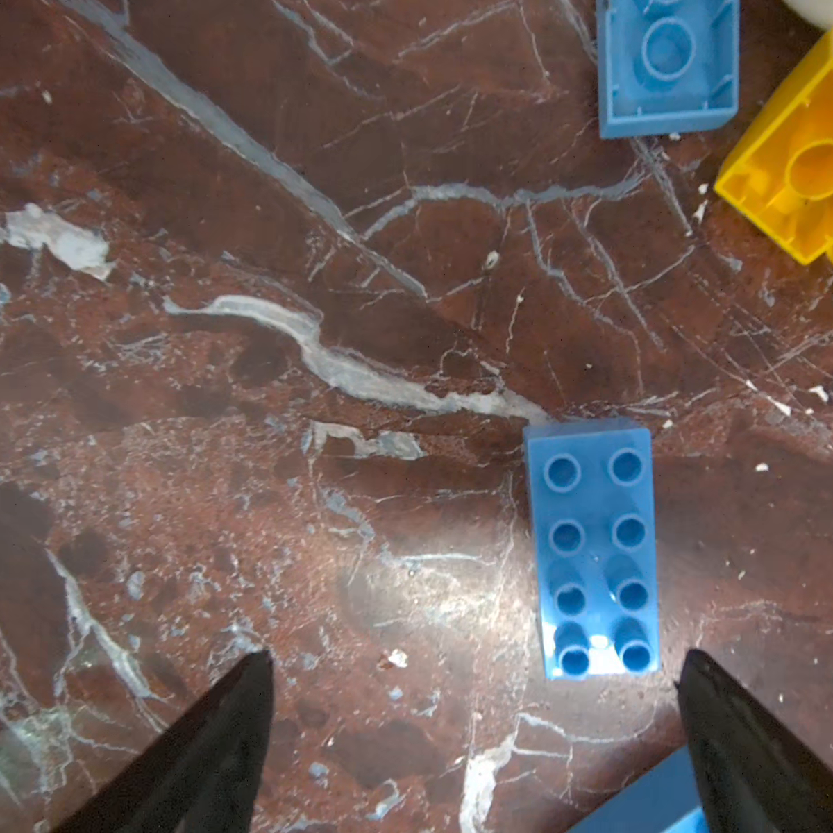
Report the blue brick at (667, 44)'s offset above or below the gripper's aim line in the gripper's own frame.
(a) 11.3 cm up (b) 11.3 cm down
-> (a) 11.3 cm up
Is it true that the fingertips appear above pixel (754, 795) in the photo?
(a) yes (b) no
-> (a) yes
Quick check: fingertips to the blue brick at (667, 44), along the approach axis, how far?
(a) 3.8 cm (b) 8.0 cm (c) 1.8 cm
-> (b) 8.0 cm
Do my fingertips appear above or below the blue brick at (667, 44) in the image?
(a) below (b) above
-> (a) below
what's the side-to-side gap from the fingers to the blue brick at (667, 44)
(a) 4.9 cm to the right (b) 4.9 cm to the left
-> (a) 4.9 cm to the right
